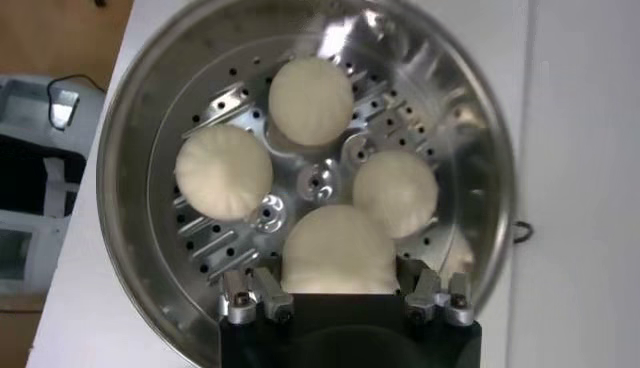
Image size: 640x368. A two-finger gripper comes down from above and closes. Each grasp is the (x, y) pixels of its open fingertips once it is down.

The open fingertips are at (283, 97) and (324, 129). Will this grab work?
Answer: No

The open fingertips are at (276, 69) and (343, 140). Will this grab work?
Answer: Yes

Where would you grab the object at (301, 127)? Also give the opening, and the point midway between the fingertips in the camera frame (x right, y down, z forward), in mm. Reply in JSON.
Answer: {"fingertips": [[263, 85], [355, 127]], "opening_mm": 90, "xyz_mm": [-12, -72, 297]}

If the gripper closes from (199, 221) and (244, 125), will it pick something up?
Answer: Yes

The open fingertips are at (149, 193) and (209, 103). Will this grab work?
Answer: No

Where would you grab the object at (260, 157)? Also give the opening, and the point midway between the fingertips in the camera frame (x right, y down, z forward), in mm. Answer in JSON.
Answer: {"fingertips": [[177, 202], [274, 148]], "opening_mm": 90, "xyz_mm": [-79, -11, 275]}

